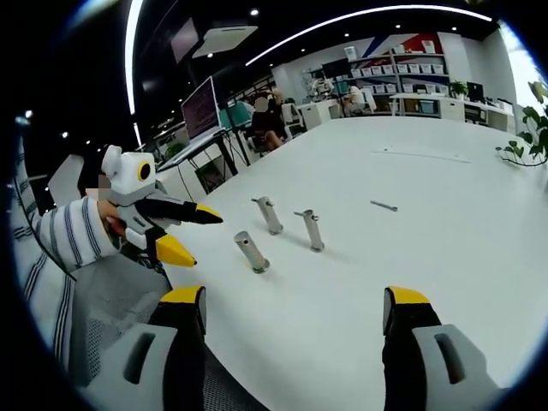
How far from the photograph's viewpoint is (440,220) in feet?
0.656

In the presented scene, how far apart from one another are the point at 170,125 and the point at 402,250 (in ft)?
19.772

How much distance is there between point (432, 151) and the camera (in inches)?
14.34

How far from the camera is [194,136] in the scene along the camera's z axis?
2.580 ft

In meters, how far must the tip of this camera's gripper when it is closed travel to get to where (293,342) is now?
0.081

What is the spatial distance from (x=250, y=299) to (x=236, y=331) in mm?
49

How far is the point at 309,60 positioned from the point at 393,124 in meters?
5.821

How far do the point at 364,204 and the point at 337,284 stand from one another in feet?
0.523

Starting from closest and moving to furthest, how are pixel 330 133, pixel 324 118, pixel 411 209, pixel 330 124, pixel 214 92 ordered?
pixel 411 209
pixel 214 92
pixel 330 133
pixel 330 124
pixel 324 118

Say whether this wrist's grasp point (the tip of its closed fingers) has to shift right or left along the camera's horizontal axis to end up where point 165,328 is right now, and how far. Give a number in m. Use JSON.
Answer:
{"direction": "left", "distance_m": 0.061}

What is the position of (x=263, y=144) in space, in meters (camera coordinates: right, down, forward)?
(-0.287, -0.844, 2.247)

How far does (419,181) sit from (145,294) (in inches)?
21.78

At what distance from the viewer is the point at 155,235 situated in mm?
144

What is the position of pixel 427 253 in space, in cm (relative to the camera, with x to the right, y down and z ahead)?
(18.1, 5.6, 17.3)

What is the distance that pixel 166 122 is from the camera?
4.117 m

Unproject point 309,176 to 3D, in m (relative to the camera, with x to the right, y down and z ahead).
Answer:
(0.061, -0.081, 0.449)

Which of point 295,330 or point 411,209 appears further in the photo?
point 411,209

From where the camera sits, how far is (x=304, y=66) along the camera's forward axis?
4.623 m

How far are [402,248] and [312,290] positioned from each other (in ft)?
0.421

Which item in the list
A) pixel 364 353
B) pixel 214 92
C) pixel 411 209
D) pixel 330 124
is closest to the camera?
pixel 364 353

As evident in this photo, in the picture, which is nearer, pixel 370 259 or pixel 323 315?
pixel 323 315

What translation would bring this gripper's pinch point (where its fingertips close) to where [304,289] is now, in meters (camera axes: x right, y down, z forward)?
(0.019, 0.036, 0.077)

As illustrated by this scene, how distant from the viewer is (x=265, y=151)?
7.640 feet

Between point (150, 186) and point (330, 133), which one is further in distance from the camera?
point (330, 133)

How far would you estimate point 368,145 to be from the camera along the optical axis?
1.687ft

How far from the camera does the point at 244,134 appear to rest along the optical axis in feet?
7.451

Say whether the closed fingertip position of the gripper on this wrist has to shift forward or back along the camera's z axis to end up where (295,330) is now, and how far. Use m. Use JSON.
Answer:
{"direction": "forward", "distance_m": 0.036}
